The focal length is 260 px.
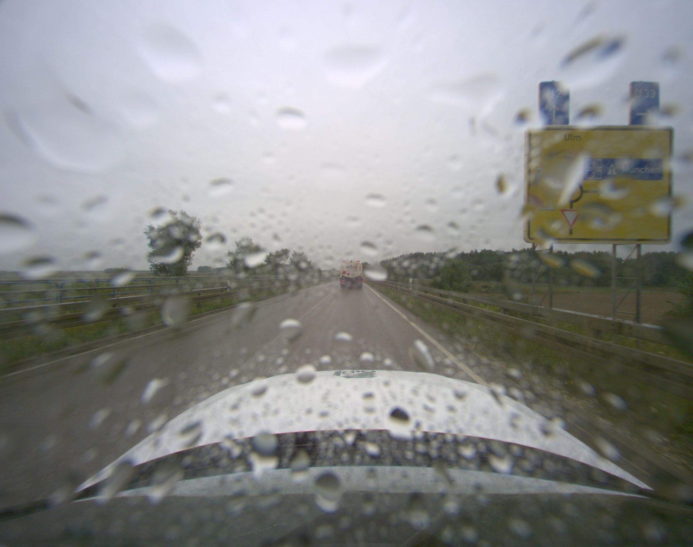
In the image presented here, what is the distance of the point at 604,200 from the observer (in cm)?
532

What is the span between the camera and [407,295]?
12.9m

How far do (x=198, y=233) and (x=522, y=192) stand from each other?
21217 millimetres

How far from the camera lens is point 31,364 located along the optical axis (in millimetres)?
4780

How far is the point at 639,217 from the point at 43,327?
12.5 metres

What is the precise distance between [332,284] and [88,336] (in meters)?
21.8

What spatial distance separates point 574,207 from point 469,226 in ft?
6.67

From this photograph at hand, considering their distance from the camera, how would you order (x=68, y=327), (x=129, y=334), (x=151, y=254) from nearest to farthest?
1. (x=68, y=327)
2. (x=129, y=334)
3. (x=151, y=254)

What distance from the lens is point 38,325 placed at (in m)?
5.32

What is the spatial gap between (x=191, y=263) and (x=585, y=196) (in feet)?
80.5

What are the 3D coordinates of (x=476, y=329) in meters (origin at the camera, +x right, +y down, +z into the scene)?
(2.49, 1.13, 5.17)

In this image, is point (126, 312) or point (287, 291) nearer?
point (126, 312)

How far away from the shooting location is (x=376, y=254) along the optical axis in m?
27.4

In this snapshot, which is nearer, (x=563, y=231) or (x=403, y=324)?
(x=563, y=231)

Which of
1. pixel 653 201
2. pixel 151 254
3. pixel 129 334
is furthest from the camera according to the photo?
pixel 151 254

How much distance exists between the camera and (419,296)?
1323cm

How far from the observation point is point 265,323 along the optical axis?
821 centimetres

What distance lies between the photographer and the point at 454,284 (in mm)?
20823

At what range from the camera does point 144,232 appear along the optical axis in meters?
18.9

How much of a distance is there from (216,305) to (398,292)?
9.34 m

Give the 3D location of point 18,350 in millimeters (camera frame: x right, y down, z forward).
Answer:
(-6094, 1409, 4746)

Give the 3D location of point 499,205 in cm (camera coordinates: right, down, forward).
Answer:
(323, -142, 565)

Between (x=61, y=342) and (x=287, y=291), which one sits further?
(x=287, y=291)
